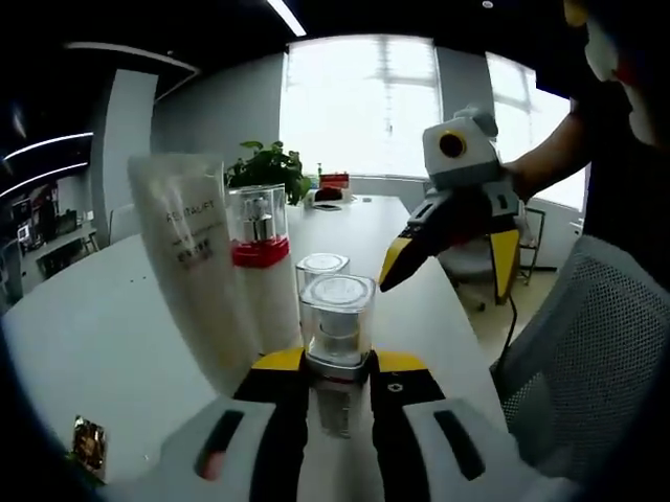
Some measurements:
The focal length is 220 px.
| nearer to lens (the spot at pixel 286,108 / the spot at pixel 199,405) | spot at pixel 199,405 |
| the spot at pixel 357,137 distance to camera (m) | 2.16 |
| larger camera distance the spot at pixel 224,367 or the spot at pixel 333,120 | spot at pixel 333,120 |
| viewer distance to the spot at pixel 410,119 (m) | 1.99 |
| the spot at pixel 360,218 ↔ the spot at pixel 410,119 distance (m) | 1.82 |
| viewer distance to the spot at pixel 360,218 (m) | 0.88 |
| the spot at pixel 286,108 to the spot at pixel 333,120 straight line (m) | 0.60 |
